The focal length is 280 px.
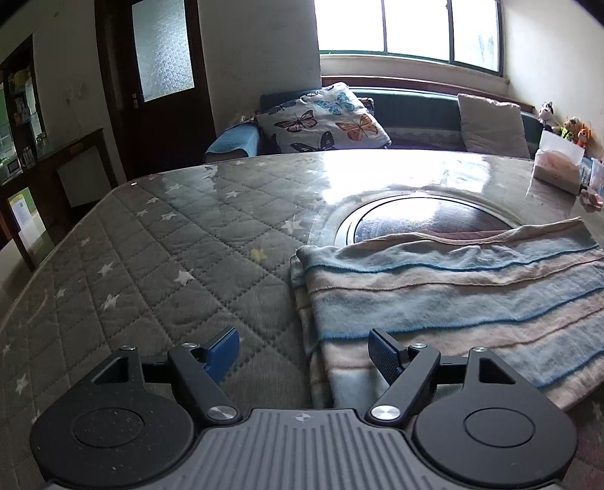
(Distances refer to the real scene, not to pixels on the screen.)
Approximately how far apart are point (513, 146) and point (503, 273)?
6.715ft

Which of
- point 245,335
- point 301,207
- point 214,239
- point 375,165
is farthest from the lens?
point 375,165

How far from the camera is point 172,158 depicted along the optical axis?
1999 mm

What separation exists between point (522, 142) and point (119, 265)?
2.39m

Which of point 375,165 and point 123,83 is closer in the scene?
point 375,165

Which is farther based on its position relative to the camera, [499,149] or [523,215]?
[499,149]

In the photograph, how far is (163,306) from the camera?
23.2 cm

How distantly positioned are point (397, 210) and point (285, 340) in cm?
22.9

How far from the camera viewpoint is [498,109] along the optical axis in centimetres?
142.5

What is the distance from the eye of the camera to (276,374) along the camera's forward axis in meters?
0.18

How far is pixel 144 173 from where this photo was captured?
205.1 centimetres

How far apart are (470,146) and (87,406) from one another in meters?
2.17

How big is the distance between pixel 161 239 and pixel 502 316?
37.7 cm

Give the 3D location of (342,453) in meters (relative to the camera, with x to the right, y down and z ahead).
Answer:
(0.008, 0.038, 0.047)

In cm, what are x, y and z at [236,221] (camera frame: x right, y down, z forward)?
(-8.3, -5.4, 33.9)

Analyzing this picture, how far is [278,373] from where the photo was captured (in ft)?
0.58

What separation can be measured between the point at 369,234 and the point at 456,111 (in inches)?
75.97

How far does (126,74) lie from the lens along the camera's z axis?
1564mm

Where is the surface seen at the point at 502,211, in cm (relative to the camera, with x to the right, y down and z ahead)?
(28.8, -7.8, 33.0)

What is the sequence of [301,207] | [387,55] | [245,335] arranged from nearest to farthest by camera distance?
[245,335] → [301,207] → [387,55]

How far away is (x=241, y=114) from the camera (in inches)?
67.36

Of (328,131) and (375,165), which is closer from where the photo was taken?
(375,165)

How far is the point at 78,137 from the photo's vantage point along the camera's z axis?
5.259 feet
